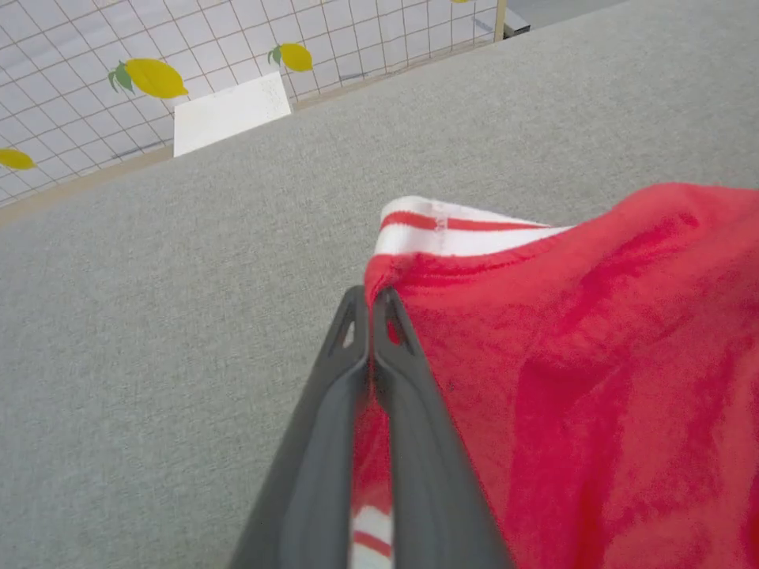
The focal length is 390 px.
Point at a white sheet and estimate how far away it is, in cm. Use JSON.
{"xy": [232, 112], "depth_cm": 70.1}
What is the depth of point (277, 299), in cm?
20.9
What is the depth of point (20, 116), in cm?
66.4
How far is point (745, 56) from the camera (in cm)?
24.5
